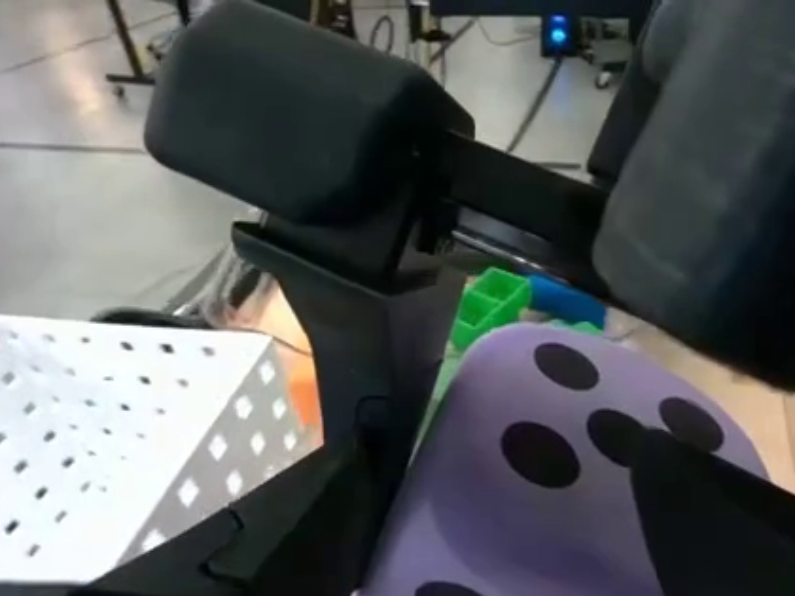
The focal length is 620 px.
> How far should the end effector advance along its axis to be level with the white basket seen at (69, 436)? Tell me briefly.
Approximately 18.4 centimeters.
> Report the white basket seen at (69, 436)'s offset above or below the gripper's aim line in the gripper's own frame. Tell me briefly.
It's 9.7 centimeters down.
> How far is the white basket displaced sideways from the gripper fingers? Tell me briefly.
20.9 centimeters left.
